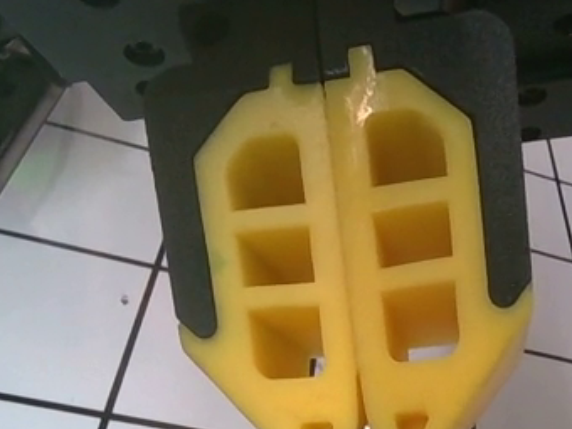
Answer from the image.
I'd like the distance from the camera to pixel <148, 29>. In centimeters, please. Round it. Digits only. 12
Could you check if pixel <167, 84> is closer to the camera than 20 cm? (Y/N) Y
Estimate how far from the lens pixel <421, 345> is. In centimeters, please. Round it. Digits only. 10
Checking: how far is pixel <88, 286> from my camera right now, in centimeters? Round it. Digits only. 39
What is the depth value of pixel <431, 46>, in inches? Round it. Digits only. 4
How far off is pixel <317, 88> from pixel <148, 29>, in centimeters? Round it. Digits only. 4
